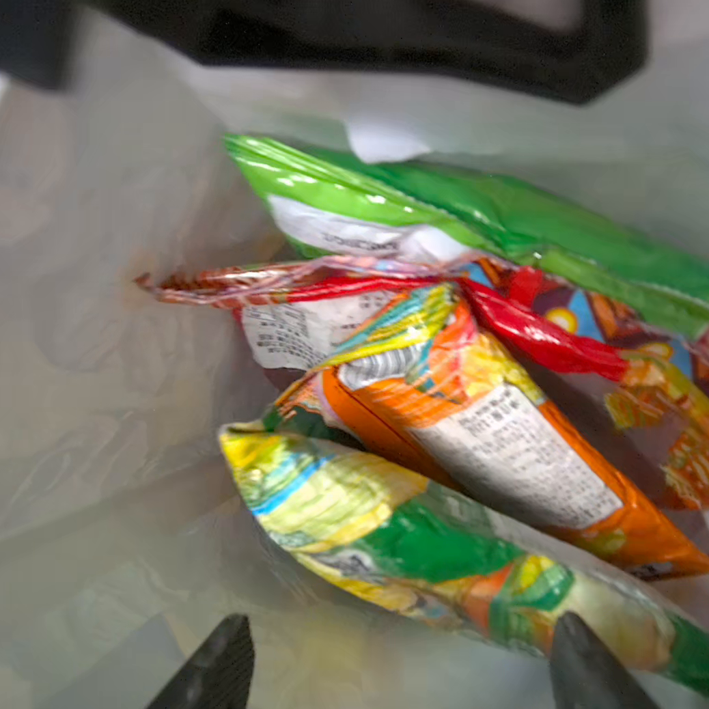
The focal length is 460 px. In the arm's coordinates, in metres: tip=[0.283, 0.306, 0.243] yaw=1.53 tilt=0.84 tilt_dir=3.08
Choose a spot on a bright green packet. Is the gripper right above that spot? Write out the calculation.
Bright green packet: at (348, 207)
Where the gripper would land: (400, 622)
Offset right in the image ≈ -0.016 m
Offset up in the image ≈ 0.096 m
Image right, in the arm's axes = (cos(yaw), sin(yaw)) = (cos(1.53), sin(1.53)) = (0.041, 0.999)
Image up, in the arm's axes = (-sin(yaw), cos(yaw)) = (-0.999, 0.041)
Move = offset right · image right + offset up · image up = -0.016 · (0.041, 0.999) + 0.096 · (-0.999, 0.041) = (-0.097, -0.012) m
New position = tip + move = (0.283, 0.306) + (-0.097, -0.012) = (0.186, 0.294) m
Length of the move = √((-0.097)² + (-0.012)²) = 0.098 m
Lined up (within 0.02 m)? 0.098 ≥ 0.02, so no
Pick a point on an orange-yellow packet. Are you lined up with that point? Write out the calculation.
Orange-yellow packet: at (425, 386)
Where the gripper would land: (400, 622)
Offset right in the image ≈ 0.008 m
Offset up in the image ≈ 0.061 m
Image right, in the arm's axes = (cos(yaw), sin(yaw)) = (cos(1.53), sin(1.53)) = (0.041, 0.999)
Image up, in the arm's axes = (-sin(yaw), cos(yaw)) = (-0.999, 0.041)
Move = offset right · image right + offset up · image up = 0.008 · (0.041, 0.999) + 0.061 · (-0.999, 0.041) = (-0.061, 0.010) m
New position = tip + move = (0.283, 0.306) + (-0.061, 0.010) = (0.222, 0.316) m
Length of the move = √((-0.061)² + 0.010²) = 0.062 m
Lined up (within 0.02 m)? 0.062 ≥ 0.02, so no
